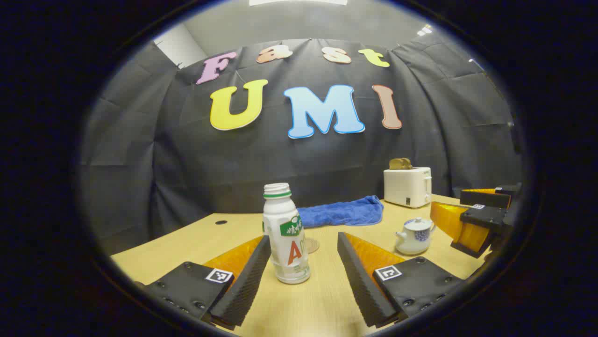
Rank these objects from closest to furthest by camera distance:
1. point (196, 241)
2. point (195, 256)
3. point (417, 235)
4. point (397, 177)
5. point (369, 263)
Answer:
point (369, 263) → point (417, 235) → point (195, 256) → point (196, 241) → point (397, 177)

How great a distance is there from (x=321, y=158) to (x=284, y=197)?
51.8cm

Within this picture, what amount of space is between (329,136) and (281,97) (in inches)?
13.34

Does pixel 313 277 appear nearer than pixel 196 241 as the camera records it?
Yes

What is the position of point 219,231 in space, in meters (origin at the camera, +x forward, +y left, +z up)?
(0.482, 0.311, -0.265)

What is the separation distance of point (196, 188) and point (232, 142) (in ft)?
1.124

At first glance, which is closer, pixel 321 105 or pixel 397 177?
pixel 397 177

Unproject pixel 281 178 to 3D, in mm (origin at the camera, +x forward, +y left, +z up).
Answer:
(679, 80, -31)

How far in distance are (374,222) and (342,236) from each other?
1.265 feet

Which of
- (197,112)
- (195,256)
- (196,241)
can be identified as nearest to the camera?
(195,256)

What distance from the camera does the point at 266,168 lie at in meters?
0.677

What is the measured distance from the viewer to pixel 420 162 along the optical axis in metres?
0.715

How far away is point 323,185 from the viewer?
2.248ft

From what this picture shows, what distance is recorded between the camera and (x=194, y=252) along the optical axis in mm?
296

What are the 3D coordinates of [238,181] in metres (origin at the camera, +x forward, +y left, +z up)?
(0.672, 0.291, -0.053)

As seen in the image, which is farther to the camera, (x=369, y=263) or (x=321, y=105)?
(x=321, y=105)

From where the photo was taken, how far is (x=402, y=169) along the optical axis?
571 millimetres

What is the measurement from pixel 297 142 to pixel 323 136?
0.131m

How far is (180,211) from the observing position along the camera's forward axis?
652 mm

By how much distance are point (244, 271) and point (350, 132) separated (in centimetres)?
74.4

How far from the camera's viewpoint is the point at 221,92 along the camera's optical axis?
0.668m

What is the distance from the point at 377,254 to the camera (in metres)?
0.094

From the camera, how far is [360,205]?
0.578 m
